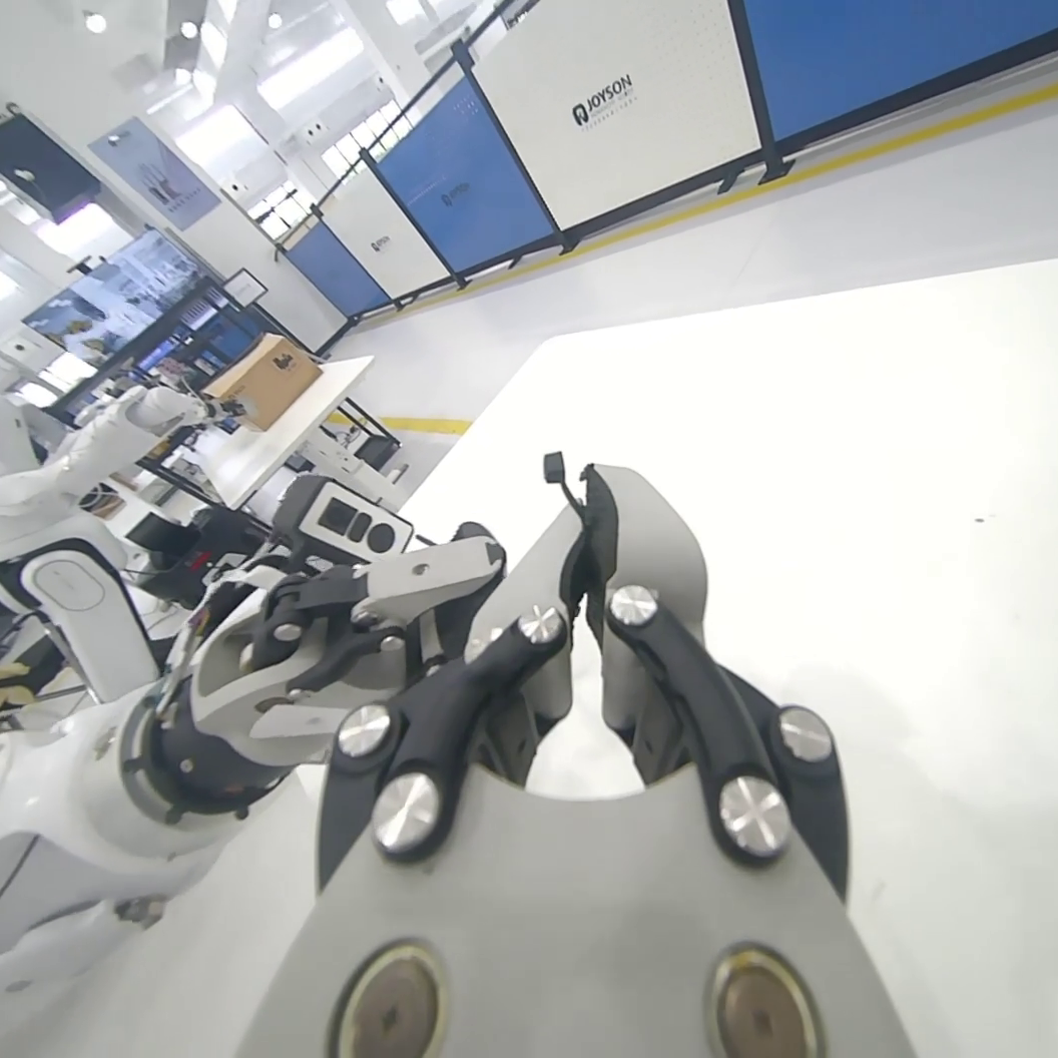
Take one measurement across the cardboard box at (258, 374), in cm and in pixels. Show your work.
Physical size ≈ 23.2 cm
Edge pixels: (242, 358), (289, 405)
Size in the image = sqrt((289 - 242)^2 + (405 - 358)^2) = 66 px
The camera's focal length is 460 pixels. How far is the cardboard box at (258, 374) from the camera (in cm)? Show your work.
Depth = focal length * physical size / size in the image = 460 * 23.2 / 66 = 161.7 cm
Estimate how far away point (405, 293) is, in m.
4.255
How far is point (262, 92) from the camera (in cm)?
409.0
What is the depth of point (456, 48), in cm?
246.4
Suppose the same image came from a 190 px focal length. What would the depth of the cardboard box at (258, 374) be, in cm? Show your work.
Depth = focal length * physical size / size in the image = 190 * 23.2 / 66 = 66.8 cm
